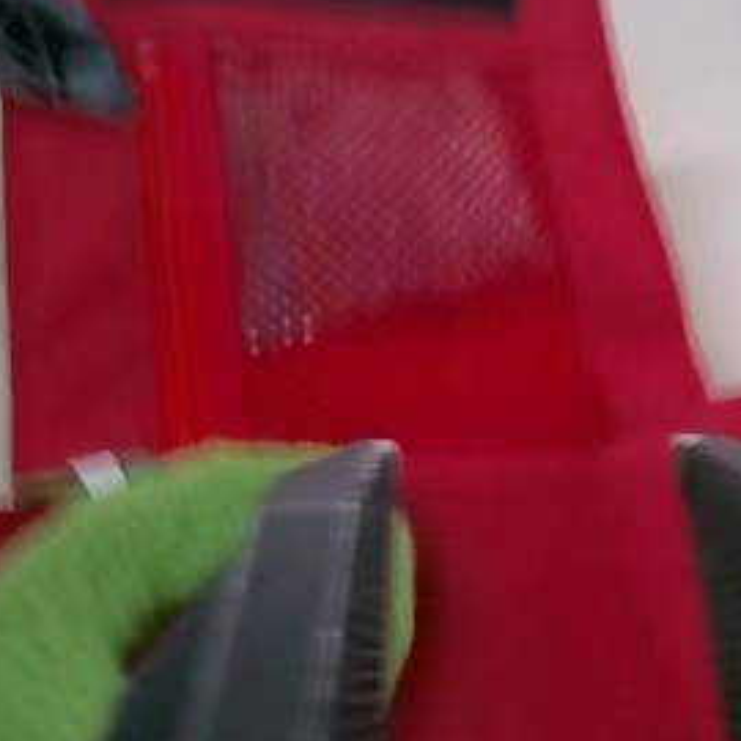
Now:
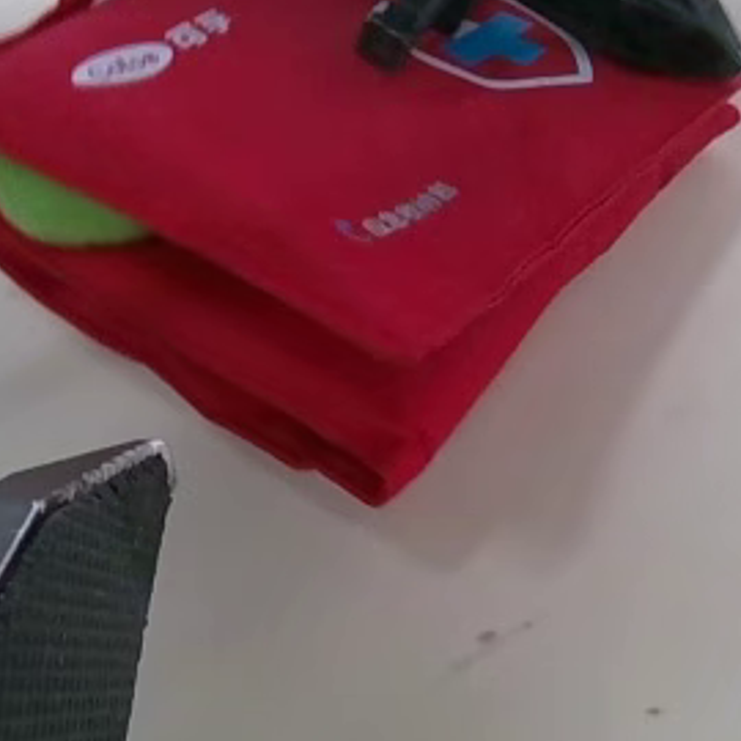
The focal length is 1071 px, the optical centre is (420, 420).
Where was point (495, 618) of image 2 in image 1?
out of view
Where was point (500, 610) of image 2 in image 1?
out of view
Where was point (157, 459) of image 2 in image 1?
on the gripper
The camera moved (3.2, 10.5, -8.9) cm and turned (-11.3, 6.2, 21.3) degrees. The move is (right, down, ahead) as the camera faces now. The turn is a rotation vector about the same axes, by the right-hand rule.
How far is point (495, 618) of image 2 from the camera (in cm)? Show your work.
In image 1: out of view, so can't triangulate
Depth by eye ≈ 22.5 cm
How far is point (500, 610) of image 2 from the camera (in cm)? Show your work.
In image 1: out of view, so can't triangulate
Depth by eye ≈ 22.6 cm
